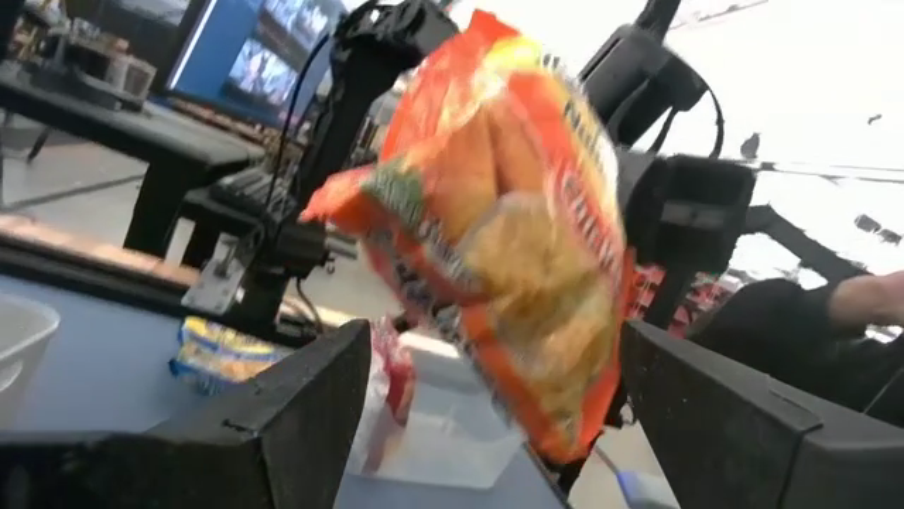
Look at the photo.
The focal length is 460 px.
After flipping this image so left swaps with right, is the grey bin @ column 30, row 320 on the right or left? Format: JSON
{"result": "right"}
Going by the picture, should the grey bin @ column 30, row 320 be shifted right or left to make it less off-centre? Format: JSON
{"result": "right"}
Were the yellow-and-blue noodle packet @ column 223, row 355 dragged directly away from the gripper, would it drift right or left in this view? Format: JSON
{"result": "left"}
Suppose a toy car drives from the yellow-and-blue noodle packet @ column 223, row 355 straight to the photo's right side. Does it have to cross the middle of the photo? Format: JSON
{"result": "yes"}
